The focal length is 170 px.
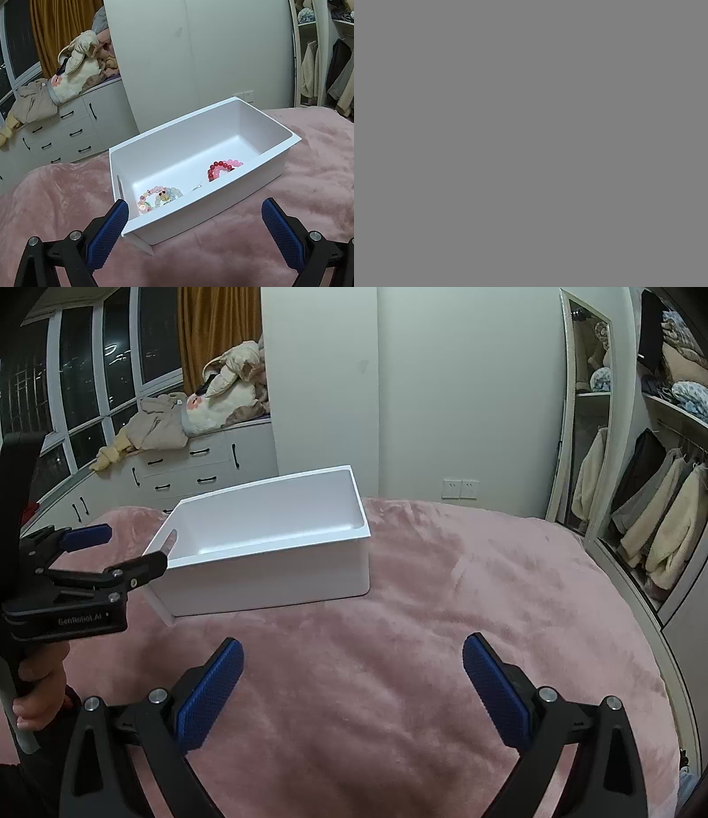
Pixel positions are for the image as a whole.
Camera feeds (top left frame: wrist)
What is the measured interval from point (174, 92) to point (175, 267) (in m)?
0.840

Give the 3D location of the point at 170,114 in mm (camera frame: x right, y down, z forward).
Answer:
(-40, -168, 975)

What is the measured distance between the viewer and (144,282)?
0.186 meters

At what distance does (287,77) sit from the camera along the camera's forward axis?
3.558 feet

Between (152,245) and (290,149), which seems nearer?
(152,245)

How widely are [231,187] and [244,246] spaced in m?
0.096

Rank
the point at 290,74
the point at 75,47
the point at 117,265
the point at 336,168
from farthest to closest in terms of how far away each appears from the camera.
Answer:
1. the point at 290,74
2. the point at 75,47
3. the point at 336,168
4. the point at 117,265

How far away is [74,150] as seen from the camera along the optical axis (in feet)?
4.198

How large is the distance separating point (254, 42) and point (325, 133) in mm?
859

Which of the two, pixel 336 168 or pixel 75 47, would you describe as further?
pixel 75 47

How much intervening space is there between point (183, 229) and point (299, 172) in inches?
9.60

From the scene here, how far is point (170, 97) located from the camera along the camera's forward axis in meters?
0.916

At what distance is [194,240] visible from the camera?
0.230 m

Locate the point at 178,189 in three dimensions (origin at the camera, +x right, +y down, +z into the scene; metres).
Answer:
(0.002, 0.089, 0.321)

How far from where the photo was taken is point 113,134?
130.1cm

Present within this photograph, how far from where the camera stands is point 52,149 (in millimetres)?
1209

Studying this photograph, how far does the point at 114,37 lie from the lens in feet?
2.180
